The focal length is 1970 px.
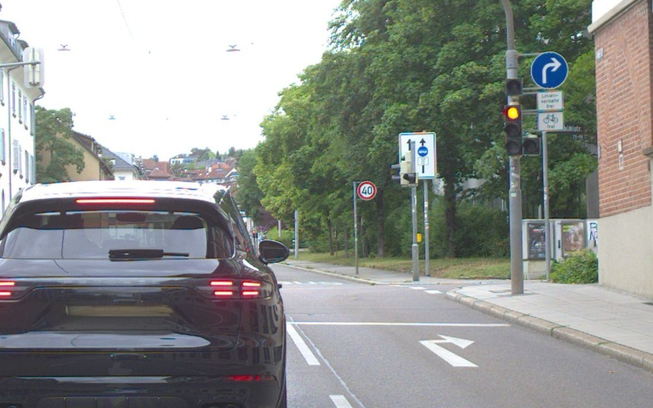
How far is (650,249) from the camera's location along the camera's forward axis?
29499 mm

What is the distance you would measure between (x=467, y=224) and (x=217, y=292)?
207 feet

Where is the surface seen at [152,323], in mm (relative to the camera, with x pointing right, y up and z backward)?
(-938, -640, -10592)

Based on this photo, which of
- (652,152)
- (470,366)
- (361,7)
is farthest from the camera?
(361,7)

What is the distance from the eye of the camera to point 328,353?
2051 cm

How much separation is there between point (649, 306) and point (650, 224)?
92.8 inches

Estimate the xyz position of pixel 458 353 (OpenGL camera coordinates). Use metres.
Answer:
(1.40, -1.58, -20.88)

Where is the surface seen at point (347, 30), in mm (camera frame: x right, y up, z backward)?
(685, 5686, -65196)

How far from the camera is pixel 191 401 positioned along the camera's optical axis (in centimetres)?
1053

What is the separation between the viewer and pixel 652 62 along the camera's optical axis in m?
29.5

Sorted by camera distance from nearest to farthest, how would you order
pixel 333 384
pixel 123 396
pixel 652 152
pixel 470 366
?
pixel 123 396, pixel 333 384, pixel 470 366, pixel 652 152

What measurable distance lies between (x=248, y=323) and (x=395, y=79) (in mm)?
48023

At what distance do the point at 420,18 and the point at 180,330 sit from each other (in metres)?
48.8

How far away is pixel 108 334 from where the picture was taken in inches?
414

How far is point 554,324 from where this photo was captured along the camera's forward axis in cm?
2478

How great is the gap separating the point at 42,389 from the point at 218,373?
96cm

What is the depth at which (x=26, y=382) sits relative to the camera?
34.7ft

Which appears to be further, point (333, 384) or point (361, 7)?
point (361, 7)

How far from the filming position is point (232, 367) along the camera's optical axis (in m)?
10.6

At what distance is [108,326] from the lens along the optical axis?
10.5 meters

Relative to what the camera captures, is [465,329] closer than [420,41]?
Yes

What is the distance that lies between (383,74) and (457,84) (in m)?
5.41

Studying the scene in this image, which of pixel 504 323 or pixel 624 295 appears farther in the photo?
pixel 624 295
